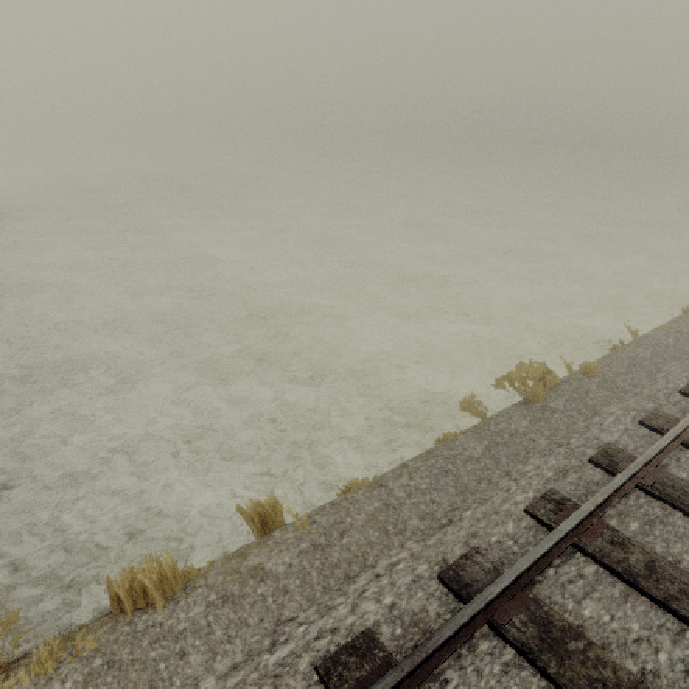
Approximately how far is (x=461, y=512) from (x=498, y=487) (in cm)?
67

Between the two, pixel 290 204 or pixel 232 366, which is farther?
pixel 290 204

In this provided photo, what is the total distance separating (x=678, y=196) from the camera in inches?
1297

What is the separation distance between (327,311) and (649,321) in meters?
8.95

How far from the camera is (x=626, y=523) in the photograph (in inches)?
227

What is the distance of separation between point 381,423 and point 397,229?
49.0 feet

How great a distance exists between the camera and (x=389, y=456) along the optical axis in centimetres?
820

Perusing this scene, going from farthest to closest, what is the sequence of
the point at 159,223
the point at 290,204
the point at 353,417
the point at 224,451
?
the point at 290,204 → the point at 159,223 → the point at 353,417 → the point at 224,451

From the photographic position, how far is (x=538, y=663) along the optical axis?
4333mm

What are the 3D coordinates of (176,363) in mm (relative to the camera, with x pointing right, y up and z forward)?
(-3469, -334, 10256)

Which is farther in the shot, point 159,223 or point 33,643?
point 159,223

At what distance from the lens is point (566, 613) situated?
15.7 ft

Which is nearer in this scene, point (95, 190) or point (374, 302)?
point (374, 302)

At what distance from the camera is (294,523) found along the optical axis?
19.6 feet

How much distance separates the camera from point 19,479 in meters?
7.03

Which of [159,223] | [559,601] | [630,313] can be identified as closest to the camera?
[559,601]

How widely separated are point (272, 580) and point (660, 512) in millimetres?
4305

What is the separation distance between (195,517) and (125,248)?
13210mm

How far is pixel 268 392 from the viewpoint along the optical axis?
31.4 ft

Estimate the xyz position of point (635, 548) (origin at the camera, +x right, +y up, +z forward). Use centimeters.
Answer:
(291, -200, 539)
